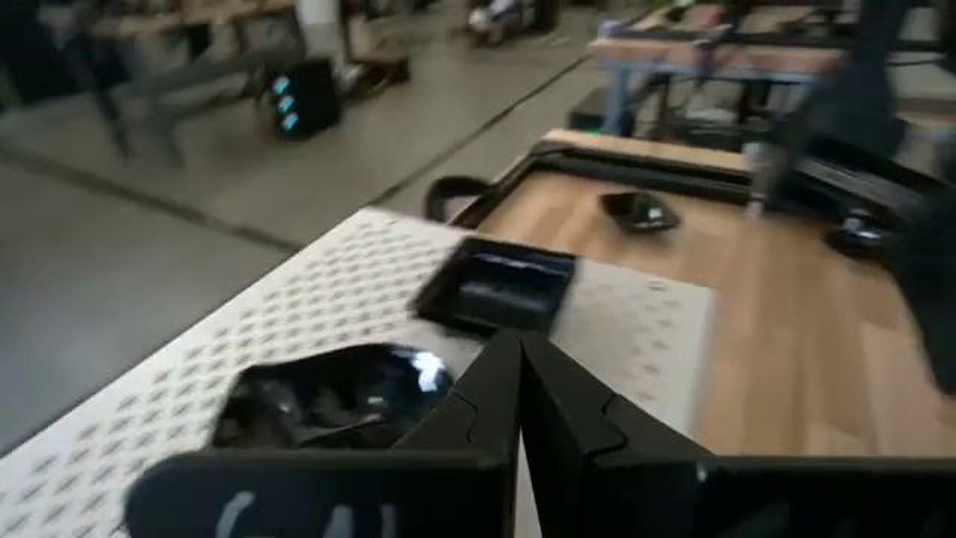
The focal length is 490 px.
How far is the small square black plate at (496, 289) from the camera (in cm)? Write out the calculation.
Physical size ≈ 6.2 cm
Edge pixels: (434, 277), (560, 302)
Size in the image = sqrt((560 - 434)^2 + (302 - 277)^2) = 128 px
Distance from the camera = focal length * physical size / size in the image = 490 * 6.2 / 128 = 23.7 cm
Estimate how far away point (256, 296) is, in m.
0.264
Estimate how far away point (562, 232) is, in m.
0.607
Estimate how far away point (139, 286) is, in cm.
203.4
